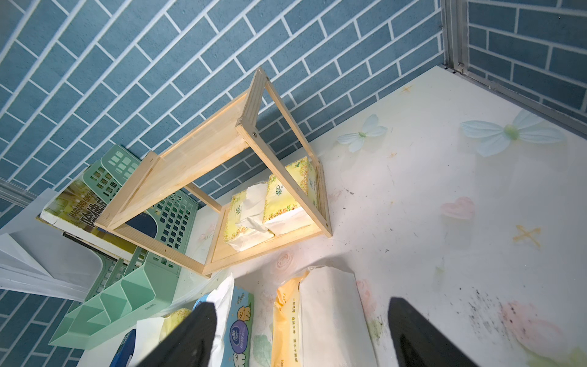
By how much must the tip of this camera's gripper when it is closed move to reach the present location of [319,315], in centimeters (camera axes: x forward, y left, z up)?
(15.3, -2.7, -8.9)

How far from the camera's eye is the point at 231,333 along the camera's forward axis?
0.298 metres

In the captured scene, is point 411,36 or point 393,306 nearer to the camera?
point 393,306

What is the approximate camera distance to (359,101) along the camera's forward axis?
544mm

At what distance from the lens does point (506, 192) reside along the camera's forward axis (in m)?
0.266

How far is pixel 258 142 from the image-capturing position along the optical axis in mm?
238

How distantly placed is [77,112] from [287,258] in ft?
1.995

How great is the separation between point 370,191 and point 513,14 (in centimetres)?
34.5

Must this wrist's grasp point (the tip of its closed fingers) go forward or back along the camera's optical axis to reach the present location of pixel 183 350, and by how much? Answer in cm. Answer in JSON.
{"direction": "back", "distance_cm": 2.5}

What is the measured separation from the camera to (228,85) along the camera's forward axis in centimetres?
49.0

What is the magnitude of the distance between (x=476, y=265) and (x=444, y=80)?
0.379m

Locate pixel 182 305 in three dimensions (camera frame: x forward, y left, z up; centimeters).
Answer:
(46.7, 26.1, -24.3)

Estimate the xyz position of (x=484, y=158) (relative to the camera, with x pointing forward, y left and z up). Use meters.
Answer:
(0.305, -0.278, 0.044)

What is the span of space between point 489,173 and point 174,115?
649 mm

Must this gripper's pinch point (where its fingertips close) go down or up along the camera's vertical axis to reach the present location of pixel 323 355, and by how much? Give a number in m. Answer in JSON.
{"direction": "down", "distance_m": 0.116}

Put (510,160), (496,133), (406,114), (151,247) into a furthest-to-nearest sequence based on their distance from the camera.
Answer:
(406,114) > (151,247) > (496,133) > (510,160)

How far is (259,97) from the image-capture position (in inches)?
11.48

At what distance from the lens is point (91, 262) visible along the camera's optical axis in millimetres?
588

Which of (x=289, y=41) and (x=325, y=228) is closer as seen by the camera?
(x=325, y=228)

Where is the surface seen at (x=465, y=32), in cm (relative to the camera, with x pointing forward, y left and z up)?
(43.5, -35.5, 31.0)

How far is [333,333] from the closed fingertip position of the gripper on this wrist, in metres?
0.173

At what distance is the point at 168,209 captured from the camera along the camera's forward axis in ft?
1.991

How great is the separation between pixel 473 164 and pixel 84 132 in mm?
855

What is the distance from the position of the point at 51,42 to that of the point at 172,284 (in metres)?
0.533

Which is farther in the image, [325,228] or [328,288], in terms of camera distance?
[325,228]

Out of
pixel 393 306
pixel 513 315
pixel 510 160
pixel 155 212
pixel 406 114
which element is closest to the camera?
pixel 393 306

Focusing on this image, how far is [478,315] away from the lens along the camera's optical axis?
0.703 ft
